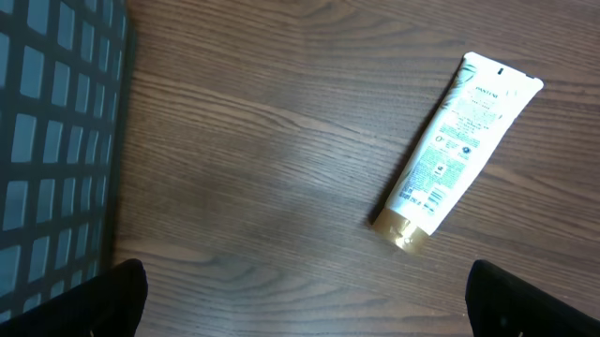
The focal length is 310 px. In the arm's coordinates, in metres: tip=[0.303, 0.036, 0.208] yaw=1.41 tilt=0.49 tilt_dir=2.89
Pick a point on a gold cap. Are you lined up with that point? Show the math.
Gold cap: at (392, 225)
Where the gripper would land: (289, 209)
Gap right in the image ≈ 0.092 m
Gap up in the image ≈ -0.009 m
Image right, in the arm's axes = (cos(yaw), sin(yaw)) = (cos(1.41), sin(1.41)) = (0.160, 0.987)
Image up, in the arm's axes = (-sin(yaw), cos(yaw)) = (-0.987, 0.160)
Move = gap right × image right + gap up × image up = 0.092 × (0.160, 0.987) + (-0.009) × (-0.987, 0.160) = (0.024, 0.089) m
Target = tip + move = (0.303, 0.036) + (0.024, 0.089) = (0.327, 0.125) m
Length of the move = √(0.024² + 0.089²) = 0.092 m
Lined up (within 0.02 m)? 0.092 ≥ 0.02, so no
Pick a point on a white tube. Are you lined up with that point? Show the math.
White tube: at (492, 90)
Where the gripper would land: (289, 209)
Gap right in the image ≈ 0.192 m
Gap up in the image ≈ 0.118 m
Image right, in the arm's axes = (cos(yaw), sin(yaw)) = (cos(1.41), sin(1.41)) = (0.160, 0.987)
Image up, in the arm's axes = (-sin(yaw), cos(yaw)) = (-0.987, 0.160)
Move = gap right × image right + gap up × image up = 0.192 × (0.160, 0.987) + 0.118 × (-0.987, 0.160) = (-0.086, 0.208) m
Target = tip + move = (0.303, 0.036) + (-0.086, 0.208) = (0.217, 0.244) m
Length of the move = √((-0.086)² + 0.208²) = 0.225 m
Lined up (within 0.02 m)? 0.225 ≥ 0.02, so no
